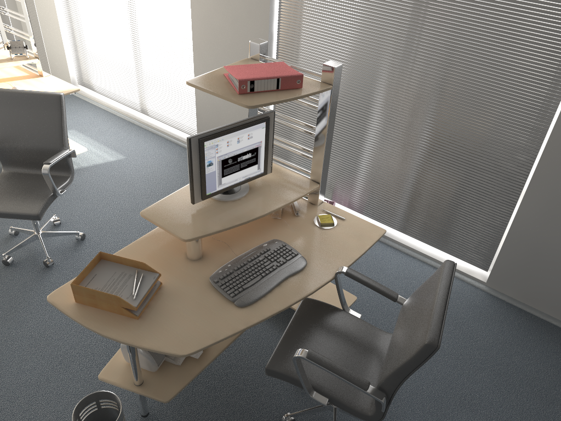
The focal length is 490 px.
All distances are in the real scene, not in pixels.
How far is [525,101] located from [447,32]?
1.97 ft

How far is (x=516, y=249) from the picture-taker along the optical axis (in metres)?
3.14

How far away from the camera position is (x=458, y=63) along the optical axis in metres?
2.90

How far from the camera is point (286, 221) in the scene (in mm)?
2710

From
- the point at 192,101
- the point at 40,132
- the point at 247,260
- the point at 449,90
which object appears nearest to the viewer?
the point at 247,260

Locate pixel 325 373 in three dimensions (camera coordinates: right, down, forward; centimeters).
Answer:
(20, 72, 217)

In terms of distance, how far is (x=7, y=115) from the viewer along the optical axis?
3.18 meters

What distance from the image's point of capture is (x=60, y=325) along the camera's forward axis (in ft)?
9.69

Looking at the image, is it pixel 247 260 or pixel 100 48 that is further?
pixel 100 48

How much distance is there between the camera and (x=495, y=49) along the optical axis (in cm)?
274

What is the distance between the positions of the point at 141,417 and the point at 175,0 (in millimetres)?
3233

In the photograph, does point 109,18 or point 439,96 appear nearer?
point 439,96

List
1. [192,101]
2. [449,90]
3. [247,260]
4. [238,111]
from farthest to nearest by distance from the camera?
1. [192,101]
2. [238,111]
3. [449,90]
4. [247,260]

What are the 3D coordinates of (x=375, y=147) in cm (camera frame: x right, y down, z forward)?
(69, -46, 353)

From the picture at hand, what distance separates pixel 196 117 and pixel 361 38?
184 cm

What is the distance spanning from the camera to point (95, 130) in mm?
4938

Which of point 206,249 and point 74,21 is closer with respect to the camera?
point 206,249

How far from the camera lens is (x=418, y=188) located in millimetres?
3459

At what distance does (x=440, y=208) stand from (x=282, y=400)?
5.64ft

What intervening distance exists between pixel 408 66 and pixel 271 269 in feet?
5.41

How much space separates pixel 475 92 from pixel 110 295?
234 cm

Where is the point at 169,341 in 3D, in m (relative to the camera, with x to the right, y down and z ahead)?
(-0.46, 0.54, 2.02)

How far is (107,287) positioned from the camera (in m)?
2.14
